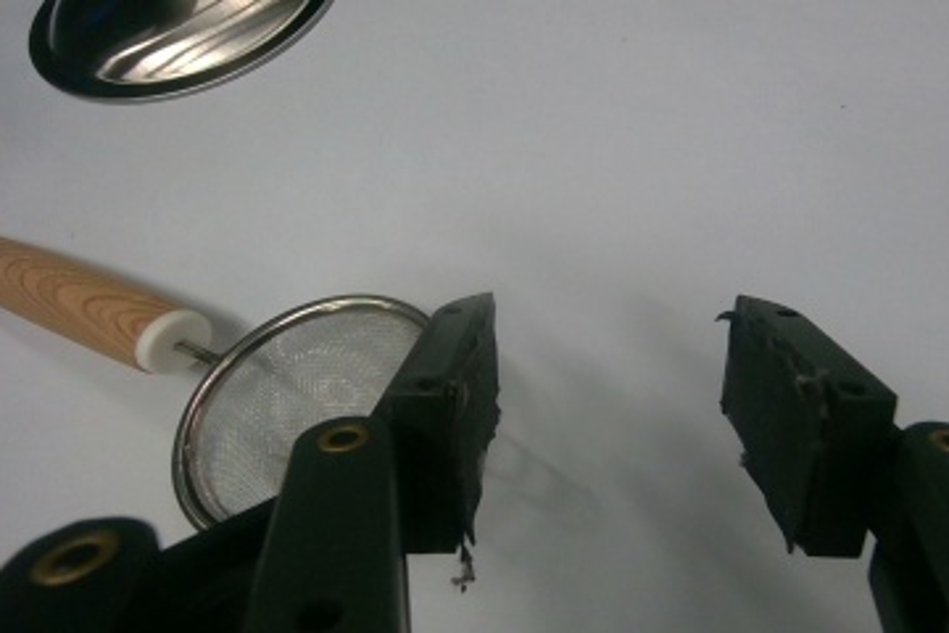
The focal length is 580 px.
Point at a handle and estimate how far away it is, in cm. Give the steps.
Position in the image: (88, 307)
Edge pixels: (81, 342), (108, 279)
Span in pixels = √((108 - 81)² + (342 - 279)²) = 69 px
Real span ≈ 1.9 cm
Distance = focal length · real span / span in pixels = 580 · 1.9 / 69 = 16.0 cm
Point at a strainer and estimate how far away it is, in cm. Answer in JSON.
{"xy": [307, 375], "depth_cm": 17.1}
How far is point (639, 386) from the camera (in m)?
0.164
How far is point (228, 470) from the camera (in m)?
0.152
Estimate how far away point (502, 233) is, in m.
0.193
